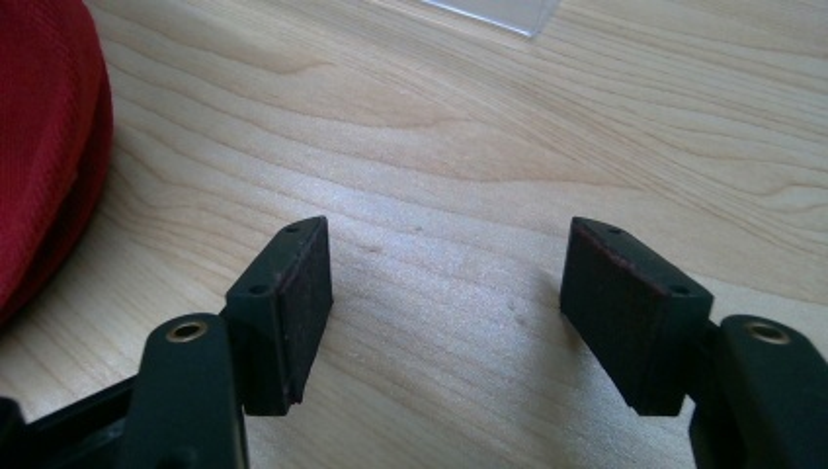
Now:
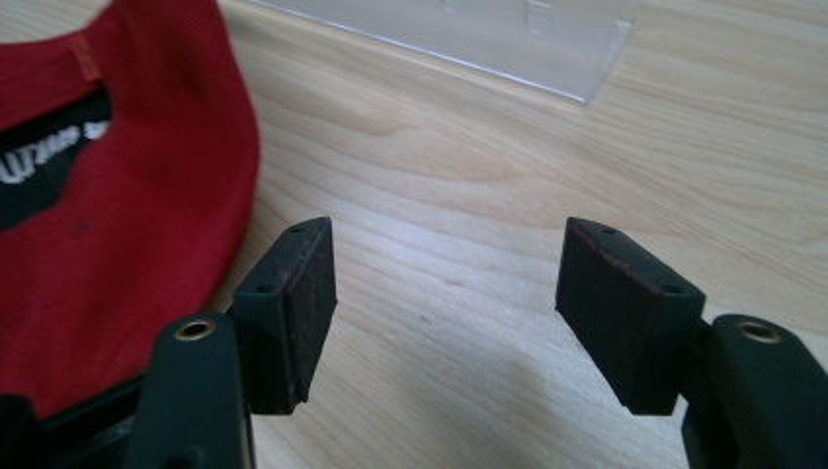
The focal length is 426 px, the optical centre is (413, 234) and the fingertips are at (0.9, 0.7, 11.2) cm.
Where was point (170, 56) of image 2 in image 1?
out of view
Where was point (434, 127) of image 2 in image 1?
[354, 64]
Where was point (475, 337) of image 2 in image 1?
[393, 315]
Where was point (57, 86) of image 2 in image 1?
out of view
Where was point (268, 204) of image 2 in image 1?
[139, 156]
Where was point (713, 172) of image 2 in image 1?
[671, 117]
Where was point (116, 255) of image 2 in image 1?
out of view
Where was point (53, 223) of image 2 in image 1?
out of view
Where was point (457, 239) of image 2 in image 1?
[377, 196]
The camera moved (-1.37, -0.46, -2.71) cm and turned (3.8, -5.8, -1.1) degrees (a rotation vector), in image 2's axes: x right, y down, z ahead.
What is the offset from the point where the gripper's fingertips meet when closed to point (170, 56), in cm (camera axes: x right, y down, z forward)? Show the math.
Match in image 1: out of view, so can't triangulate
Estimated depth ~ 17.2 cm
Right of the camera = (x - centre x) * depth / focal length = (170 - 413) * 17.2 / 426 = -9.8 cm
Down from the camera = (y - centre y) * depth / focal length = (56 - 234) * 17.2 / 426 = -7.2 cm
Offset = (right, down, depth) - fingertips = (-9.8, -7.2, 17.2) - (0.9, 0.7, 11.2) = (-10.7, -7.9, 6.0) cm
Would the fingertips close on that exact spot? no
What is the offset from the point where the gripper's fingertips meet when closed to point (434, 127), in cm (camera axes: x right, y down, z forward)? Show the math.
Match in image 1: (354, 64)
Lens distortion: small
Corrected for the turn = (354, 64) rotated by (-3.8, 5.8, 1.1) degrees = (401, 97)
Parallax in x = 401 - 434 = -33 px
Pixels from centre = 401 - 413 = -12 px
Depth = (focal length * move right - pixels from centre * move ahead) / parallax = (426 * (-1.37) - (-12) * (-2.71)) / (-33) = (-583.62 - 32.52) / (-33) = -616.14 / (-33) = 18.7 cm
Right of the camera = (x - centre x) * depth / focal length = (434 - 413) * 18.7 / 426 = 0.9 cm
Down from the camera = (y - centre y) * depth / focal length = (127 - 234) * 18.7 / 426 = -4.7 cm
Offset = (right, down, depth) - fingertips = (0.9, -4.7, 18.7) - (0.9, 0.7, 11.2) = (0.0, -5.4, 7.5) cm
Would the fingertips close on that exact spot? no
